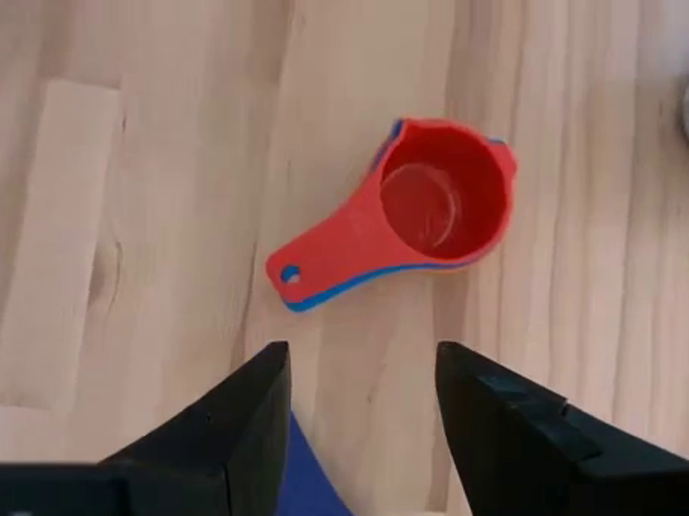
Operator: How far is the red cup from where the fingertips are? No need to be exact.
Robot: 213 millimeters
